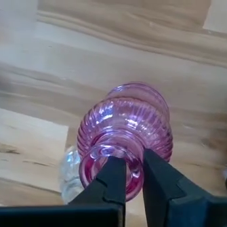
Measured from the fingertips, the pink vase at column 125, row 137 is 0.01 m away.
